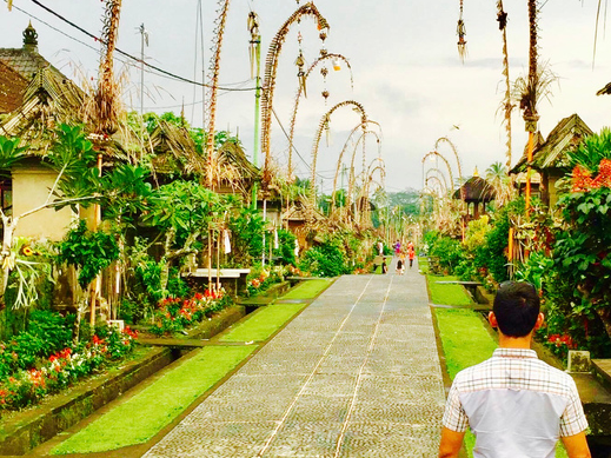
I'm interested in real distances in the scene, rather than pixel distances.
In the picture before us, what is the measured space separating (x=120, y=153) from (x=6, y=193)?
746 cm

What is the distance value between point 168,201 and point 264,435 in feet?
21.2

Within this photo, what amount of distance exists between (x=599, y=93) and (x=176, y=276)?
983 cm

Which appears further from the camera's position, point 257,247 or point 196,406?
point 257,247

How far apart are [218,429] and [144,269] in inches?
252

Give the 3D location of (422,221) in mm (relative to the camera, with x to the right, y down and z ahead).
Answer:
(11301, -680, 77769)

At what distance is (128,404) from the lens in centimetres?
916

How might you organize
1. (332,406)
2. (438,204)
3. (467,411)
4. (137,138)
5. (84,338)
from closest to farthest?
(467,411) < (332,406) < (84,338) < (137,138) < (438,204)

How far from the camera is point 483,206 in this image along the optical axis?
39758mm

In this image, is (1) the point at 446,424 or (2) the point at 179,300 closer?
(1) the point at 446,424

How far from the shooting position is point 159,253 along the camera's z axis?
18.3 metres

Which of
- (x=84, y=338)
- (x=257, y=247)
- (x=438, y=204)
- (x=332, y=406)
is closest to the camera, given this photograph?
(x=332, y=406)

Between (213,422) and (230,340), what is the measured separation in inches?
222

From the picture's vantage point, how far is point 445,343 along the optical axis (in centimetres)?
1309

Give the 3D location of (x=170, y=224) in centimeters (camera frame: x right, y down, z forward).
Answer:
(-231, -8, 1380)

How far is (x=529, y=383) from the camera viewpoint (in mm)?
2906

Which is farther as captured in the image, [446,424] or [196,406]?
[196,406]

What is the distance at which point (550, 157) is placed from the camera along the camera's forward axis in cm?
1581

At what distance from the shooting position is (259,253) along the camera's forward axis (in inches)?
973

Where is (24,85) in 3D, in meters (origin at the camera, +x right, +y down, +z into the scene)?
(-6.25, -3.19, 18.14)

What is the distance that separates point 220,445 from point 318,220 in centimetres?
2695

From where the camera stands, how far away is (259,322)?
628 inches

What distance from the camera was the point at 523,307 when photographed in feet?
9.88
